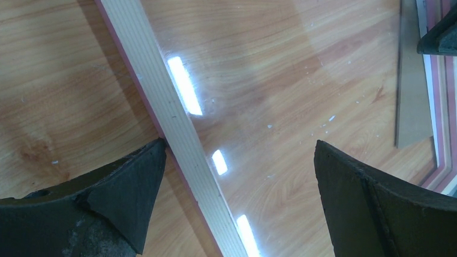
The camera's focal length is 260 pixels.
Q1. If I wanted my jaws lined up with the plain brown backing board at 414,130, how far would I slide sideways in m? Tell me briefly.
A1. 0.210 metres to the right, more or less.

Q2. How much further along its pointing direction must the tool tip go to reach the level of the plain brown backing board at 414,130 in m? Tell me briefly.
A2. About 0.102 metres along the axis.

